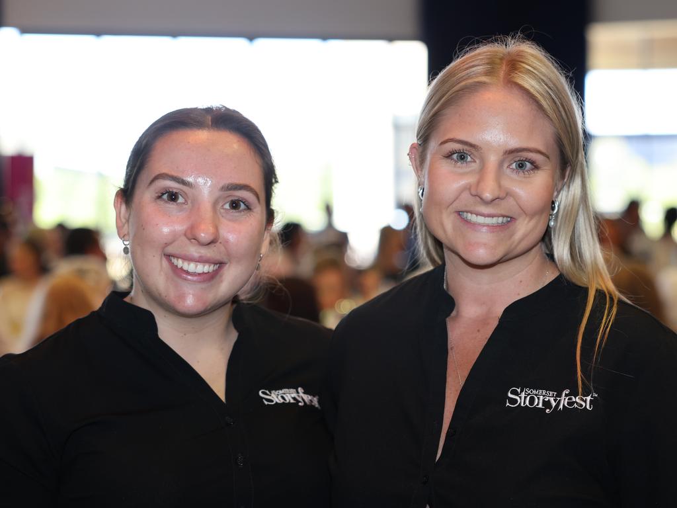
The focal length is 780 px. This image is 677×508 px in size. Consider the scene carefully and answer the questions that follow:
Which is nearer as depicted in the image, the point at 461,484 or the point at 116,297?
the point at 461,484

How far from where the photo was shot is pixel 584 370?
172 cm

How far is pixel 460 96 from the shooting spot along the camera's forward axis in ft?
6.20

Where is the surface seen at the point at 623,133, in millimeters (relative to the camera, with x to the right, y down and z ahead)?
(4232, -1794, 11617)

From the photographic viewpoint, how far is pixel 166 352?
1.93 m

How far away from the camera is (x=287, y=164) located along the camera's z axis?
412 inches

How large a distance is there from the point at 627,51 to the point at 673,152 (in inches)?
67.4

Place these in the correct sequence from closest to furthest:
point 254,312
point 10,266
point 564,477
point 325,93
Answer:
point 564,477
point 254,312
point 10,266
point 325,93

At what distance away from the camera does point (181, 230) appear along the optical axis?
1.90 metres

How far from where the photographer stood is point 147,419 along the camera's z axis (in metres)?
1.82

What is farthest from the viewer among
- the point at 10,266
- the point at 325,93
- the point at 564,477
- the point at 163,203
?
the point at 325,93

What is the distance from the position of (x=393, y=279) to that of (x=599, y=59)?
25.0ft

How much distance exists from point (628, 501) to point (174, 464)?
1.00m

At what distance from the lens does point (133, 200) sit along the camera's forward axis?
1974 mm

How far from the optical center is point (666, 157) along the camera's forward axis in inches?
461

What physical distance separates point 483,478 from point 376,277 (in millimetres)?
4680

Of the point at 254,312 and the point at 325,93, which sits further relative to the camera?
the point at 325,93

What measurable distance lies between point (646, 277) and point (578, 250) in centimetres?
221

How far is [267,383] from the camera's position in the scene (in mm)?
2057

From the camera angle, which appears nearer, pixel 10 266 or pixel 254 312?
pixel 254 312

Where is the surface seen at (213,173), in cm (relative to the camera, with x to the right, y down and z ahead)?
(-31, -20, 192)

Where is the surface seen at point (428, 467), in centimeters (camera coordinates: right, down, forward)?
(20, 47, 173)

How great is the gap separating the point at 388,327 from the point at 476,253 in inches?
13.7
